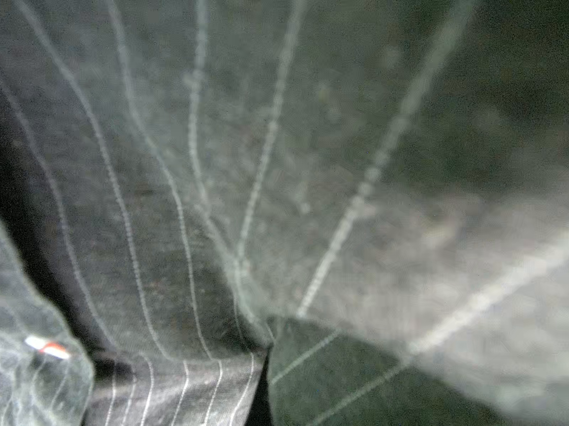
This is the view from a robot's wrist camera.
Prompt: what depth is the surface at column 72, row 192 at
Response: About 6.3cm from the camera.

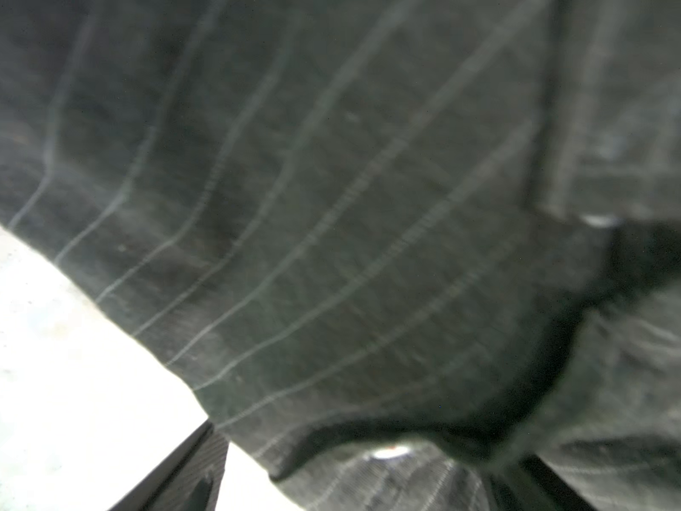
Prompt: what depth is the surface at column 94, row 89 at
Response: About 5.7cm from the camera.

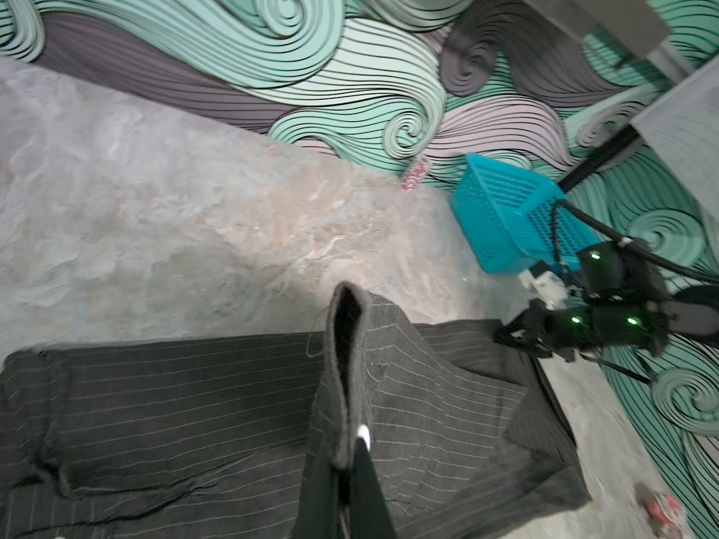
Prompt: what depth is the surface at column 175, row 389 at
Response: About 27.5cm from the camera.

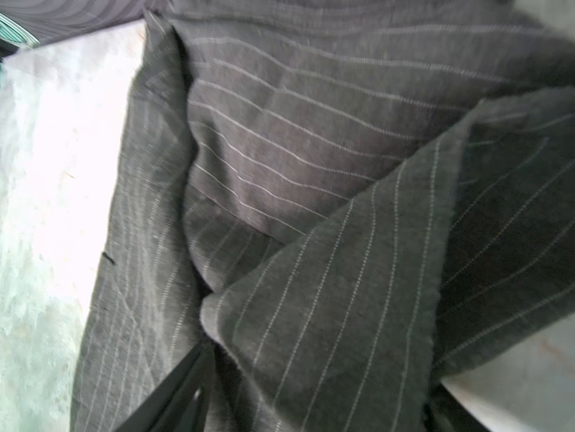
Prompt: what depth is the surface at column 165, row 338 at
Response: About 12.9cm from the camera.

